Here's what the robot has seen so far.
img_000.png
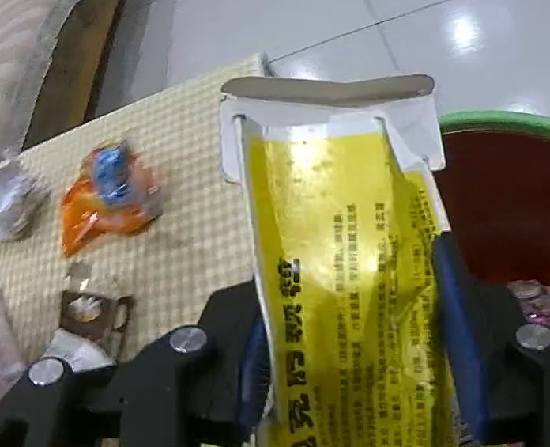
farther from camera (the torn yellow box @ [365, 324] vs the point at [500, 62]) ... The point at [500, 62].
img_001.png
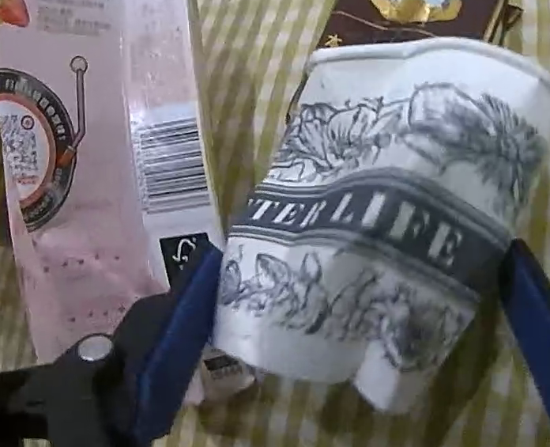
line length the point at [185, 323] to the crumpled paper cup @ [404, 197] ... 5 centimetres.
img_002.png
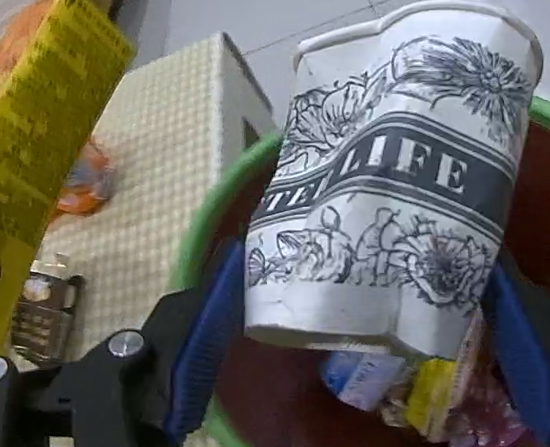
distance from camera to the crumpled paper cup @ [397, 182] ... 9 centimetres.
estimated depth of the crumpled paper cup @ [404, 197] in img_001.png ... 9 centimetres.
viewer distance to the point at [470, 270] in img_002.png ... 9 centimetres.
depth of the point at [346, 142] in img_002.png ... 11 centimetres.
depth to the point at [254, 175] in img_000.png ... 10 centimetres.
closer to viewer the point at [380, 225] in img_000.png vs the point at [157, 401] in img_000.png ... The point at [157, 401] in img_000.png.
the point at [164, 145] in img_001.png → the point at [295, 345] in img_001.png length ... 7 centimetres.
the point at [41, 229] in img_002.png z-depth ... 14 centimetres.
